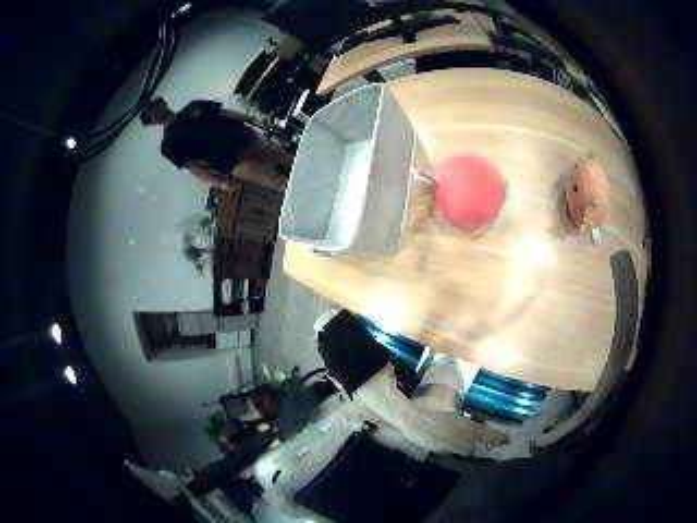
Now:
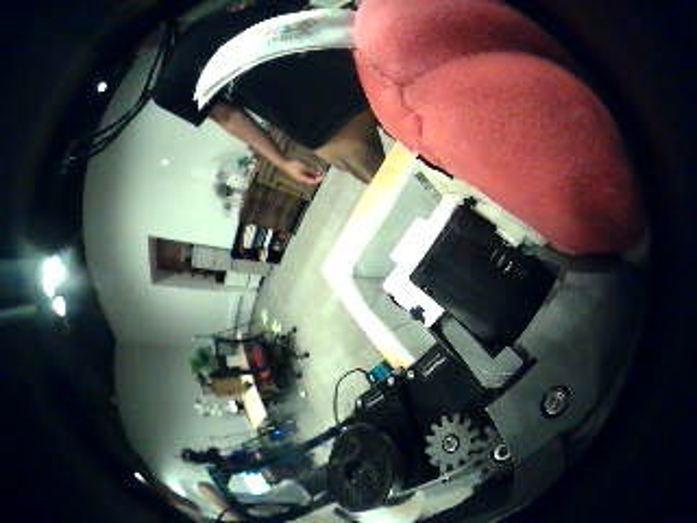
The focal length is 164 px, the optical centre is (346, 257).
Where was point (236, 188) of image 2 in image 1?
[203, 248]
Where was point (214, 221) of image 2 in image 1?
[190, 284]
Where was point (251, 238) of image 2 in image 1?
[229, 293]
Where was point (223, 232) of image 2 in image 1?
[201, 293]
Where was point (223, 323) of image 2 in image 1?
[226, 386]
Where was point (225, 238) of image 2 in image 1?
[205, 299]
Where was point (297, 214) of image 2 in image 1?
[265, 259]
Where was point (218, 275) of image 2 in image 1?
[209, 340]
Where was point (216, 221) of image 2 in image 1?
[192, 283]
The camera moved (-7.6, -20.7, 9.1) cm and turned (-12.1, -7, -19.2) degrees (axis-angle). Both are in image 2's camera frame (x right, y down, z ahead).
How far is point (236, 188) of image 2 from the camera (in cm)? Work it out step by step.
Same point in image 1: (203, 248)
Lens distortion: too large to triangulate
Estimated depth ≈ 186.3 cm
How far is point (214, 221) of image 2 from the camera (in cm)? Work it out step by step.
Same point in image 1: (190, 284)
Lens distortion: too large to triangulate
Estimated depth ≈ 192.9 cm
